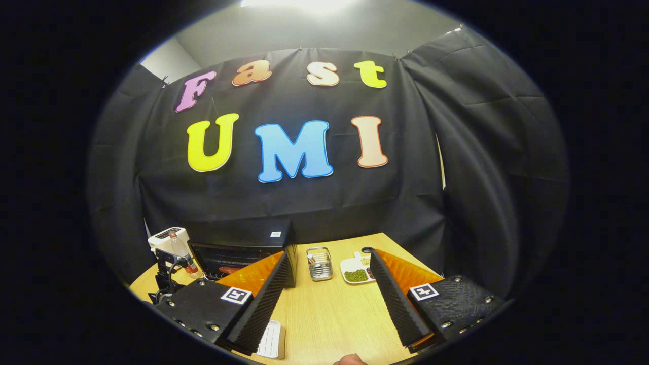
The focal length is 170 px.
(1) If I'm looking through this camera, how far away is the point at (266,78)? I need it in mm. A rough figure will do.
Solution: 643 mm
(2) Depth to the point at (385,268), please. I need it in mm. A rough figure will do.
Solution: 102 mm
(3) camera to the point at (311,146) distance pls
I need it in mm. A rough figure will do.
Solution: 698 mm
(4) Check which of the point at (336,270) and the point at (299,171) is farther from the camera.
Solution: the point at (299,171)
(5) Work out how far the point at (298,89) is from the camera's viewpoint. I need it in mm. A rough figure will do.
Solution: 674 mm
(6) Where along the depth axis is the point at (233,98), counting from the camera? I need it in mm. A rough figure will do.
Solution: 622 mm
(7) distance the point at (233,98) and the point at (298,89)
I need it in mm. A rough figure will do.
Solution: 350 mm
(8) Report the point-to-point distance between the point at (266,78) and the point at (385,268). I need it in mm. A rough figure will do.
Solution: 979 mm
